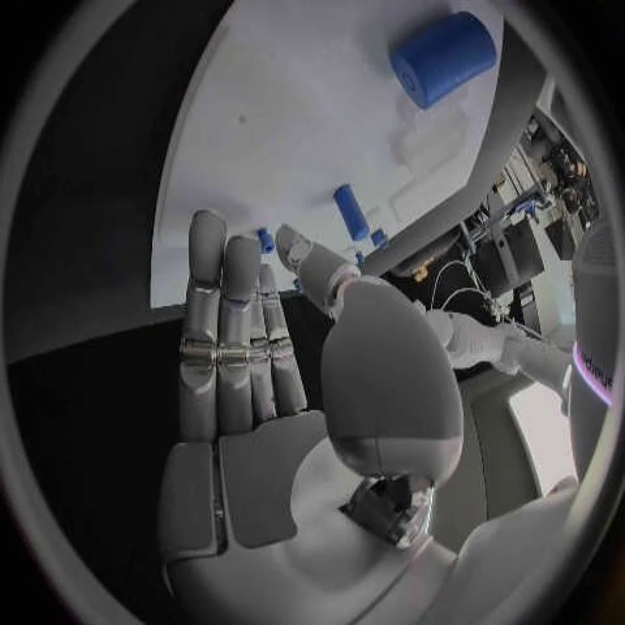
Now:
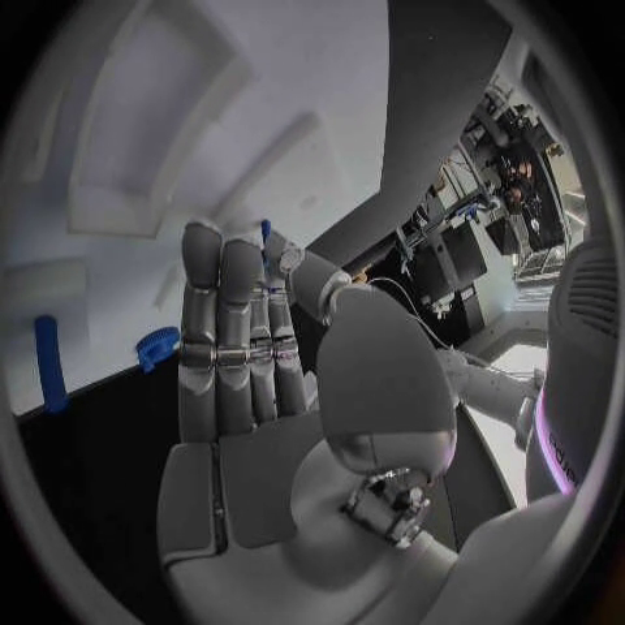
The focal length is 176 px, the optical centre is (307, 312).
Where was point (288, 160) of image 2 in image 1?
[442, 167]
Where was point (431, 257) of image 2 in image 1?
[493, 251]
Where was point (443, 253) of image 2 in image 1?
[504, 248]
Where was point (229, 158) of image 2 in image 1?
[430, 161]
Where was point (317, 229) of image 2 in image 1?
[429, 207]
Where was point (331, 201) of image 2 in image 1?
[444, 190]
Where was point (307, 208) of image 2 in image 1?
[434, 192]
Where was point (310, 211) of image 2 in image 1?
[435, 194]
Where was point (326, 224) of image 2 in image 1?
[434, 205]
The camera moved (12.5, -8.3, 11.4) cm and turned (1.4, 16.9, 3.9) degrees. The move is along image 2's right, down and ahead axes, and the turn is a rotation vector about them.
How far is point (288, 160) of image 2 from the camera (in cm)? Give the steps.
Same point in image 1: (442, 167)
Lens distortion: too large to triangulate
Depth by eye: about 9.4 cm
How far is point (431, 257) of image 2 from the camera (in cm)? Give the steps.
Same point in image 1: (493, 251)
Lens distortion: too large to triangulate
Depth by eye: about 97.7 cm
